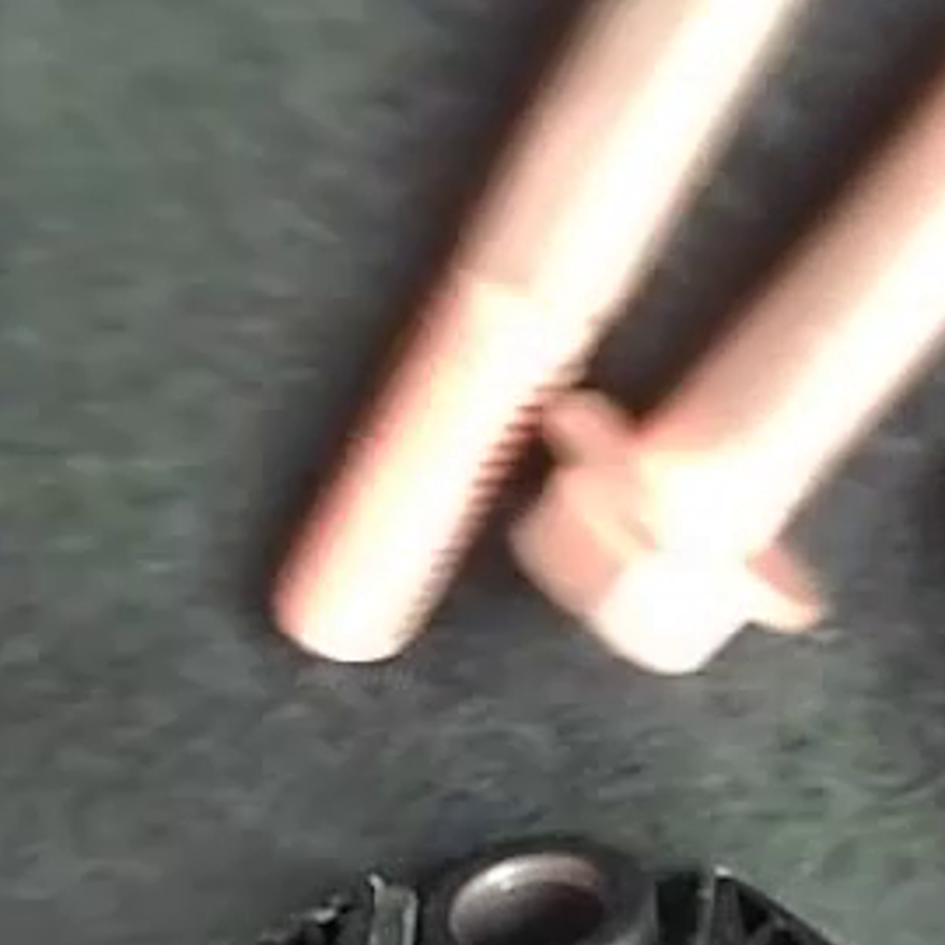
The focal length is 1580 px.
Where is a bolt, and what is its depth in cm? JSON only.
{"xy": [631, 120], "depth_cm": 9.8}
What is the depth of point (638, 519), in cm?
10.8
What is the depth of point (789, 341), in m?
0.104
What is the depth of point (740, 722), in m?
0.123
